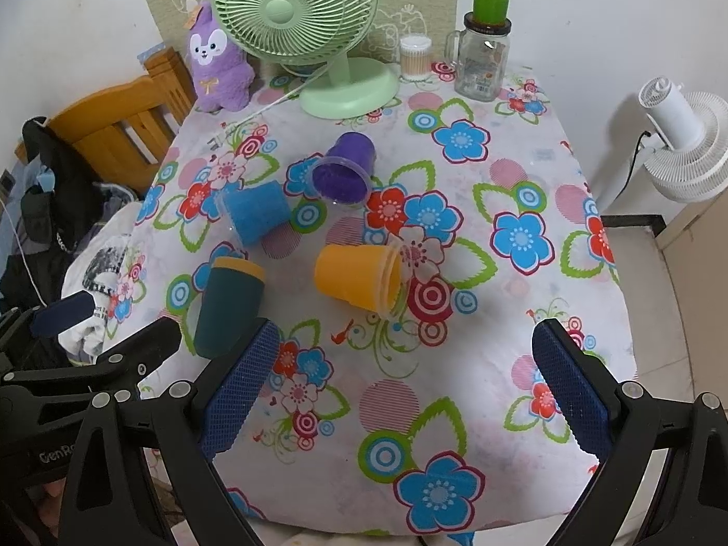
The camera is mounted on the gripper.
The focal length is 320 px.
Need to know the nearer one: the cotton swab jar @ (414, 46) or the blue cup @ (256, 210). The blue cup
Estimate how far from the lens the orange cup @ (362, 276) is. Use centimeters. 29 cm
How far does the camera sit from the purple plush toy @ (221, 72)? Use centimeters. 46 cm
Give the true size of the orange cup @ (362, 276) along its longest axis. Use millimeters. 87 mm
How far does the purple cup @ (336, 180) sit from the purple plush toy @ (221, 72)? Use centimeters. 34 cm
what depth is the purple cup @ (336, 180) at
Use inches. 15 in
